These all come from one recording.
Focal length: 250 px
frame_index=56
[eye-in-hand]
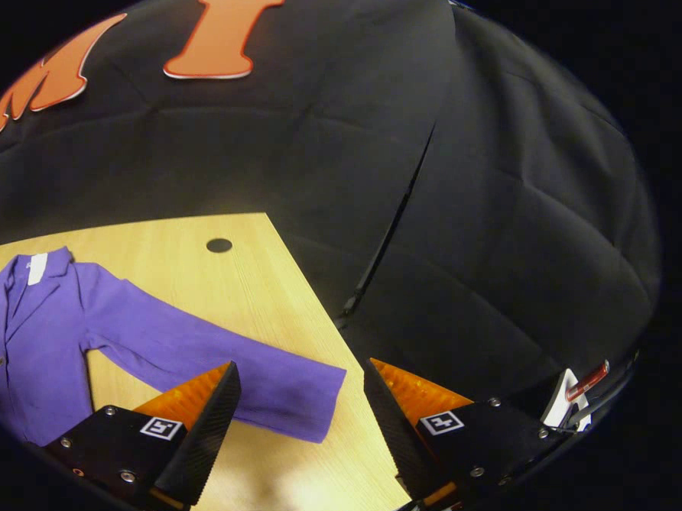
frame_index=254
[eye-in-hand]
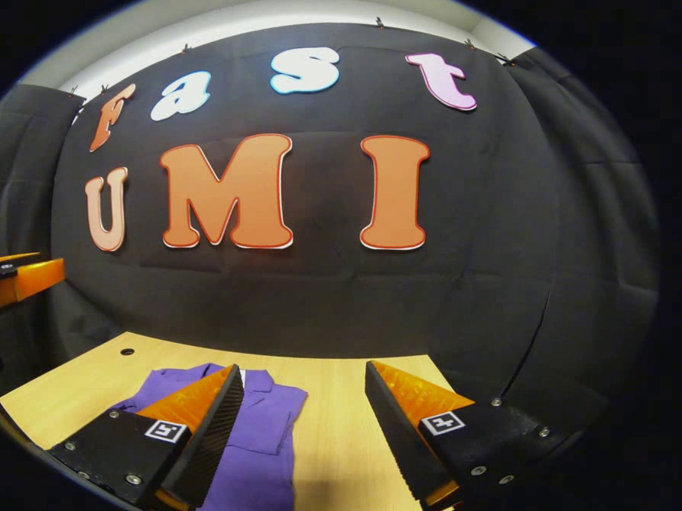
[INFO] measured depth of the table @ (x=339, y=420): 403 millimeters
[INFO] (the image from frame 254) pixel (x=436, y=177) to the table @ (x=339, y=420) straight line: 657 millimeters
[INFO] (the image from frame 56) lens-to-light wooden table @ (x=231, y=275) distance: 401 millimeters
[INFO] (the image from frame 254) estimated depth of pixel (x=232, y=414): 97 millimeters
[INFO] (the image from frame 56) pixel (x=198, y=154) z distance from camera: 398 millimeters
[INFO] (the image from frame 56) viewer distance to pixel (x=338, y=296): 940 millimeters
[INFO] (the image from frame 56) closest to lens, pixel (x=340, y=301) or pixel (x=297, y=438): pixel (x=297, y=438)
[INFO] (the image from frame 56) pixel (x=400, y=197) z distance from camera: 729 millimeters
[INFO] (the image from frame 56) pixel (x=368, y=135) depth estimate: 534 millimeters
